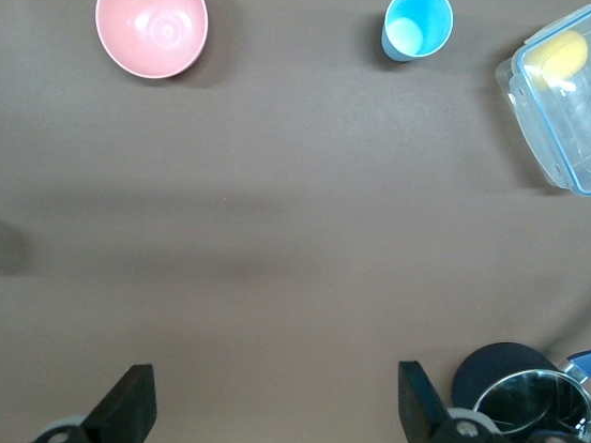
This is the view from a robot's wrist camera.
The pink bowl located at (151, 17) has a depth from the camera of 53cm.
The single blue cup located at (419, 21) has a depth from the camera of 52cm.
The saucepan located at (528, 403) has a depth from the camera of 61cm.
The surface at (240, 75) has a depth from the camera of 55cm.
